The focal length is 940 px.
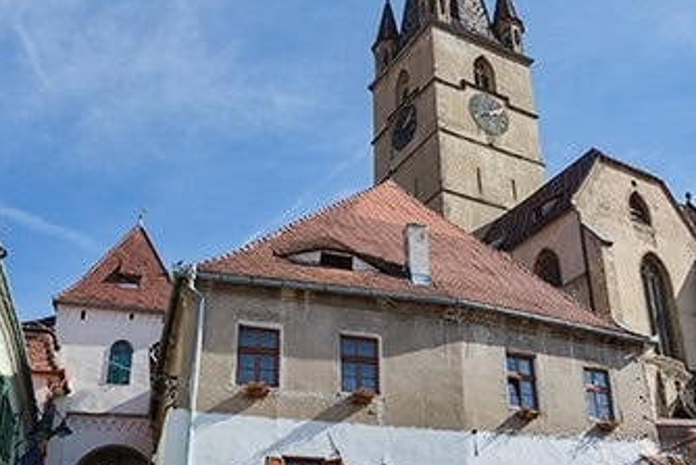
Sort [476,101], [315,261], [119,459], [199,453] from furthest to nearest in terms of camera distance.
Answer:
[476,101]
[119,459]
[315,261]
[199,453]

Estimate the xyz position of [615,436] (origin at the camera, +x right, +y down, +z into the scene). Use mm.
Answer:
(5905, 4507, 20202)

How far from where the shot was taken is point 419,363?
19.3 meters

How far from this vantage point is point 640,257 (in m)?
38.6

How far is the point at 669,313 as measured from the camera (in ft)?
127

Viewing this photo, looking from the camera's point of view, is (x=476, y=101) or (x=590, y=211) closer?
(x=590, y=211)

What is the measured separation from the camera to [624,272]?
37560 millimetres

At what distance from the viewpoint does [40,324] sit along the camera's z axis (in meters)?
33.2

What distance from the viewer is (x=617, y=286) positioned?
119 feet

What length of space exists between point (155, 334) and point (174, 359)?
12.2m

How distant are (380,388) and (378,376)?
26cm

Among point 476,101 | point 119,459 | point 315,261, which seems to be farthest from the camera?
point 476,101

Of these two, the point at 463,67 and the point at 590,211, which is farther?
the point at 463,67

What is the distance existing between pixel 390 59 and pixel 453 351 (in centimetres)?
4531

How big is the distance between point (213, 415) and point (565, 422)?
24.7 feet

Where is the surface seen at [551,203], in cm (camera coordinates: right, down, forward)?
(879, -127, 4009)

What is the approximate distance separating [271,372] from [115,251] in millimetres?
17759

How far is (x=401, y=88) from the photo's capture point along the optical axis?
59.6m

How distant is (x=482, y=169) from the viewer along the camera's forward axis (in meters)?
53.2

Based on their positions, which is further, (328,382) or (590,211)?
(590,211)

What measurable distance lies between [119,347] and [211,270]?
1410 centimetres

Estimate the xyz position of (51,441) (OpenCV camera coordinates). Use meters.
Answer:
(-9.16, 6.49, 30.14)

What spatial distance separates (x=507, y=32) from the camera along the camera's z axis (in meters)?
62.8
